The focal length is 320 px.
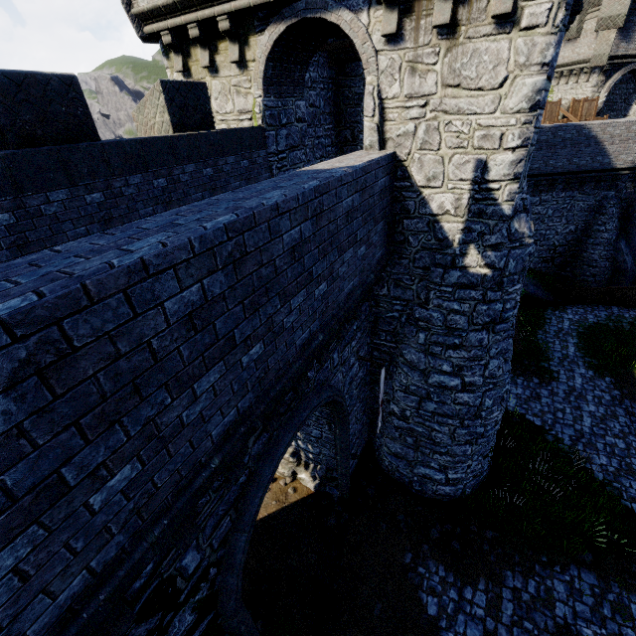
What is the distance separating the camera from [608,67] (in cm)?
2042

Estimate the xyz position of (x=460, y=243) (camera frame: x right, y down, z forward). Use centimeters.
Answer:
(350, -182, 780)

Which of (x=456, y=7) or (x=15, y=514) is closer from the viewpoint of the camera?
(x=15, y=514)

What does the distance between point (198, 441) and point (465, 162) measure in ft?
24.5

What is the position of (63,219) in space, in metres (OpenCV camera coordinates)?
(-4.02, -1.56, 5.01)

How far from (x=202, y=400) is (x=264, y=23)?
28.9 ft

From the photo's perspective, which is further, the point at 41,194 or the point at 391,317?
the point at 391,317

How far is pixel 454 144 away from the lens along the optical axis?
6.92 meters

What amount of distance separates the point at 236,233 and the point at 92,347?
1700mm

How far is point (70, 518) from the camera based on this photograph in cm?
240

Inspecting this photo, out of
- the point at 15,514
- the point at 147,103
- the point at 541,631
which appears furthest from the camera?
the point at 541,631

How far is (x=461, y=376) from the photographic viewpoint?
9195mm

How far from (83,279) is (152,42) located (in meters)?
10.9

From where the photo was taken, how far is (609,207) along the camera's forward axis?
2105 centimetres

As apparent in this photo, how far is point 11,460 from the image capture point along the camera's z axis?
1993 mm

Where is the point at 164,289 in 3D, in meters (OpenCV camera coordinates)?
(-1.31, -0.24, 2.71)

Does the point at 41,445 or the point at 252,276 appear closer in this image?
the point at 41,445

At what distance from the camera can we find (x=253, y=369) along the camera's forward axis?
13.6ft

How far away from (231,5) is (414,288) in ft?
26.5

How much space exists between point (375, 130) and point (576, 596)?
44.6ft

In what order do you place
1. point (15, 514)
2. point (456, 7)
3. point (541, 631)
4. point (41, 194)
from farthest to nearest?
point (541, 631), point (456, 7), point (41, 194), point (15, 514)

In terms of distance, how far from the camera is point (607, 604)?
874 centimetres

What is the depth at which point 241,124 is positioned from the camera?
9023 millimetres
